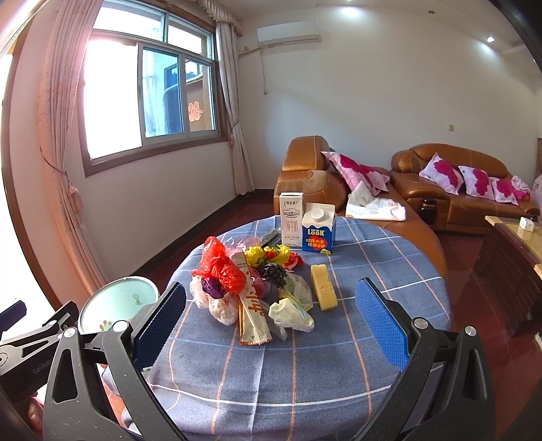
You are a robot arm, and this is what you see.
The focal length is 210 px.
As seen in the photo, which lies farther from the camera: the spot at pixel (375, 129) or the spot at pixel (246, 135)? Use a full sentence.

Between the spot at pixel (375, 129) and the spot at pixel (246, 135), the more distant from the lens is the spot at pixel (246, 135).

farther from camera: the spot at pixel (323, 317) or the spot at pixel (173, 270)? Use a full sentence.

Comparing the spot at pixel (323, 317) with the spot at pixel (173, 270), the object at greater depth is the spot at pixel (173, 270).

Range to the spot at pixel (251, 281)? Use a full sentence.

The spot at pixel (251, 281) appears at a camera distance of 0.32 metres.

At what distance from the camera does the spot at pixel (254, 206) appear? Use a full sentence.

The spot at pixel (254, 206) sits 2.74 metres from the camera.

